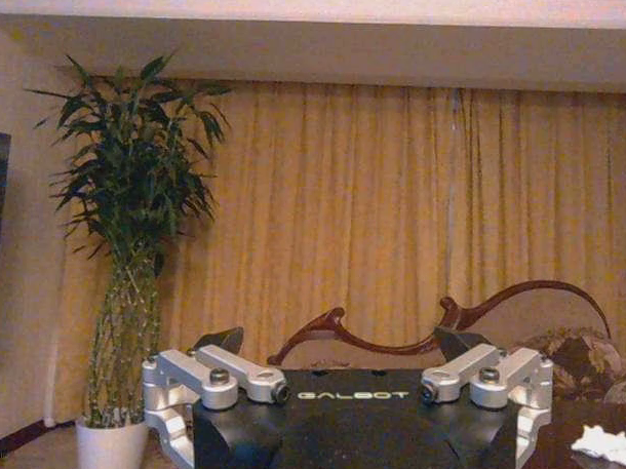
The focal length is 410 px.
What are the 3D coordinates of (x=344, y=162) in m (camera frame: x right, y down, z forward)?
(0.209, -0.473, 2.666)

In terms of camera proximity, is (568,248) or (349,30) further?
(568,248)

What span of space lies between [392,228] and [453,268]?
462mm

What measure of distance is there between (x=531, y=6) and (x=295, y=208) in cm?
164.9

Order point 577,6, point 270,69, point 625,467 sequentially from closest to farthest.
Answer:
point 625,467 → point 577,6 → point 270,69

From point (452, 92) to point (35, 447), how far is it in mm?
3355

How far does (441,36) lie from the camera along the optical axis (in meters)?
2.003

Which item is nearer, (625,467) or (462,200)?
(625,467)

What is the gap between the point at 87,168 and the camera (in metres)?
1.904

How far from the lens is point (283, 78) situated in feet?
8.588

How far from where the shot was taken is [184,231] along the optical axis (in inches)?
99.39

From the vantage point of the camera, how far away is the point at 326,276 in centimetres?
259.1

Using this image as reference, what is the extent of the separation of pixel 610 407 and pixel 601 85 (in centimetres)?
241.0

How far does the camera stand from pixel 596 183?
8.499 feet

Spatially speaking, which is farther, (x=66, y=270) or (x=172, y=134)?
(x=66, y=270)

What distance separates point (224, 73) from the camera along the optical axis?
101.37 inches

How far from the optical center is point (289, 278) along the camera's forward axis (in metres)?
2.605

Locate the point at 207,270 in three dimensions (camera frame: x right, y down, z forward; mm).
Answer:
(-681, 235, 2626)

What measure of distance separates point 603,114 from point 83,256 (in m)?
3.568

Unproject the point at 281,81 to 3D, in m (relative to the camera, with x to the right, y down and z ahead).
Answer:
(-0.210, -1.036, 2.746)

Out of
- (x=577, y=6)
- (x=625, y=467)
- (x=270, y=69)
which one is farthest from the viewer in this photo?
(x=270, y=69)

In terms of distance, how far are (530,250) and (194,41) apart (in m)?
2.381

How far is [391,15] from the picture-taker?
1910mm
